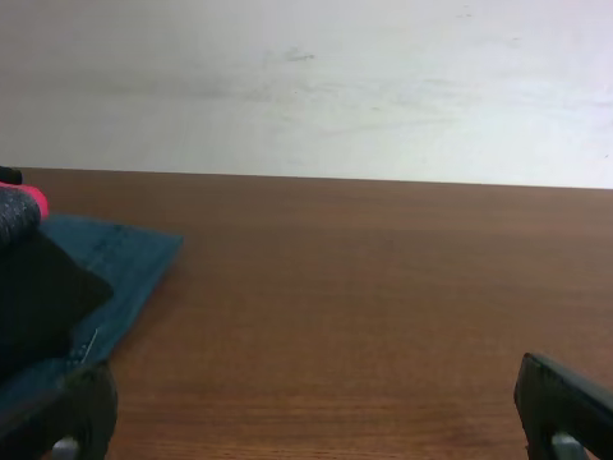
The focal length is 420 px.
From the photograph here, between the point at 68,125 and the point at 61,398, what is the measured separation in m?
0.656

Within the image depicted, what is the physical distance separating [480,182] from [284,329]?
0.423 m

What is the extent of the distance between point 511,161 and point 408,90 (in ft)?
0.628

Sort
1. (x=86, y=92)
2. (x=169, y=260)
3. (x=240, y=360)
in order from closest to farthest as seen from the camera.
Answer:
(x=240, y=360)
(x=169, y=260)
(x=86, y=92)

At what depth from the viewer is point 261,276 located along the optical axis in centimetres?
41.5

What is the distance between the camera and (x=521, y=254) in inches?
17.83

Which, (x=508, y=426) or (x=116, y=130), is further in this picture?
(x=116, y=130)

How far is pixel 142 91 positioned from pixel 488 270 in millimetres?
512

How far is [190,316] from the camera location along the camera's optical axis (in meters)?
0.363

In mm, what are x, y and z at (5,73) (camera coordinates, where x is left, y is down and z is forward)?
(423, -220, 592)

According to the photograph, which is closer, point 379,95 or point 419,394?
point 419,394

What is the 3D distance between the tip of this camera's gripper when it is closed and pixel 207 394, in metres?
0.225

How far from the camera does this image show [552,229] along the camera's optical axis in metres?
0.505

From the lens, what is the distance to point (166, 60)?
0.569 metres

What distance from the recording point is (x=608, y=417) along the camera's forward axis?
2.53 inches

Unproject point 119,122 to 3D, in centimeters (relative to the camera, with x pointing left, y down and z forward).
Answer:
(27.4, -15.8, 61.5)

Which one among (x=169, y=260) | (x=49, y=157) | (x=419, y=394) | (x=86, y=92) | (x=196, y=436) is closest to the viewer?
(x=196, y=436)

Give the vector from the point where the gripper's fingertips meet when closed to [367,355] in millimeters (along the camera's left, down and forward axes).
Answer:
(-46, 65, 229)

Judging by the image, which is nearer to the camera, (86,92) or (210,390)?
(210,390)

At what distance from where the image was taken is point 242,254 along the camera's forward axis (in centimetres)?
44.7

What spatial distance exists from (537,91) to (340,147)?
0.279m

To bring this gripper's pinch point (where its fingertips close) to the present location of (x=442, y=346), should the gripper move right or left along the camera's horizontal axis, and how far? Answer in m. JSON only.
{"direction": "right", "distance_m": 0.109}

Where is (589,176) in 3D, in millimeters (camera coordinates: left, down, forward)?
(-426, -80, 606)

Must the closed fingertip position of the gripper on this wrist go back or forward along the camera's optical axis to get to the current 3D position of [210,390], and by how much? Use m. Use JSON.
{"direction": "forward", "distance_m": 0.201}

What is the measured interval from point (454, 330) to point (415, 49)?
0.374 metres

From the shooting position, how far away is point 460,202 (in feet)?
1.857

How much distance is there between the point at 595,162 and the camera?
1.951ft
